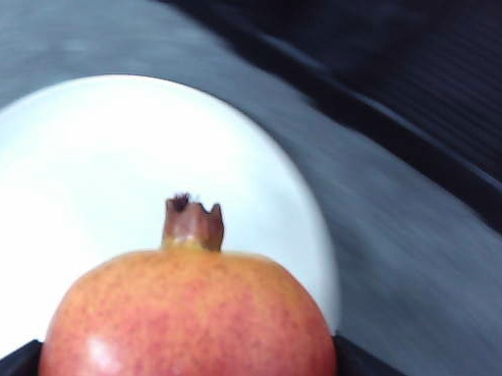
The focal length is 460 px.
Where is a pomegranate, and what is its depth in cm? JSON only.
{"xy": [187, 364], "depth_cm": 8.9}
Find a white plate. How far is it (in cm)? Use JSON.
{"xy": [58, 185], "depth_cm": 24.2}
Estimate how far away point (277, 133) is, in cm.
23.3
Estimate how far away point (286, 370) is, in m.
0.09
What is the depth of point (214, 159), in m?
0.22
